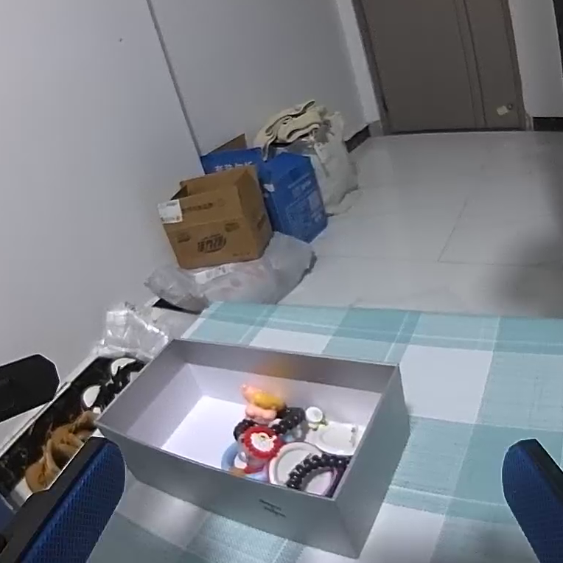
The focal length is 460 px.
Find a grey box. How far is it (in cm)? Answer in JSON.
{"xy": [183, 405], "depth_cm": 35.0}
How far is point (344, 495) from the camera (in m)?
0.20
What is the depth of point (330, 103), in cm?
214.5
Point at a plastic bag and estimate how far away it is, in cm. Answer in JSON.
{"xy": [256, 282], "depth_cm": 120.9}
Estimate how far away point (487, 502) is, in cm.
22.9
